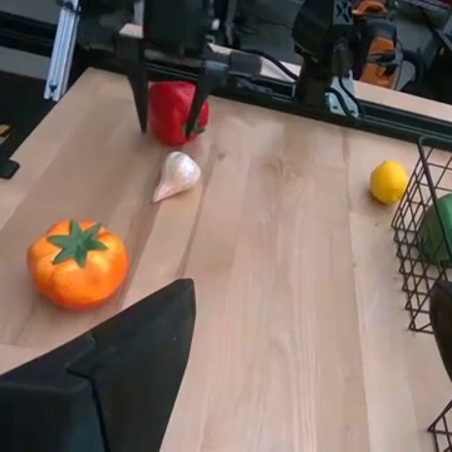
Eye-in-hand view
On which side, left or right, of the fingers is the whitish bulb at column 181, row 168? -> left
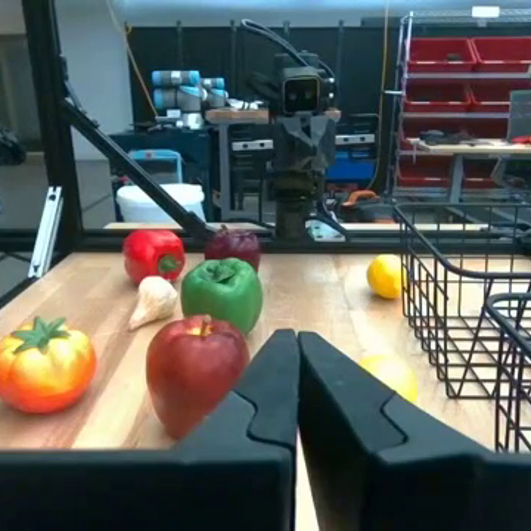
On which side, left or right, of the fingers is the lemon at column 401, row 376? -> right
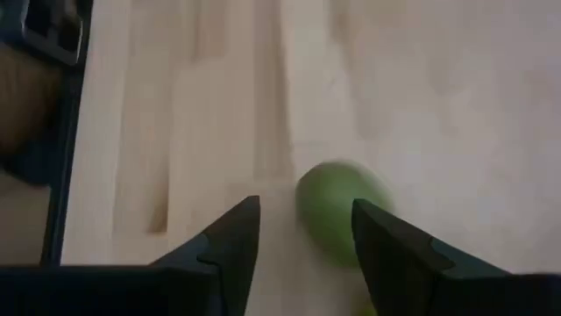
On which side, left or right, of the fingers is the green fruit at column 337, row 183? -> right
